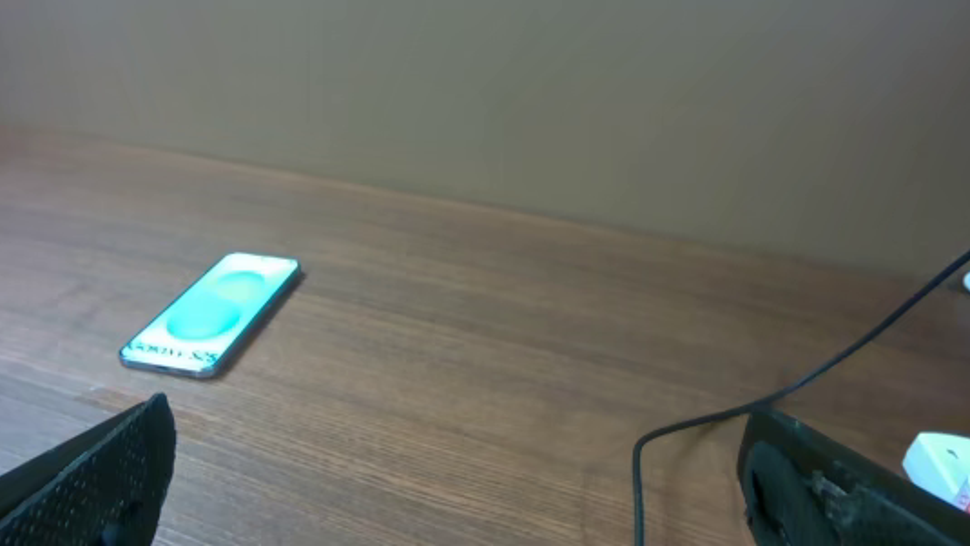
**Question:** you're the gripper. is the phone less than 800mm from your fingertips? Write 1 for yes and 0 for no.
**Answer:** 1

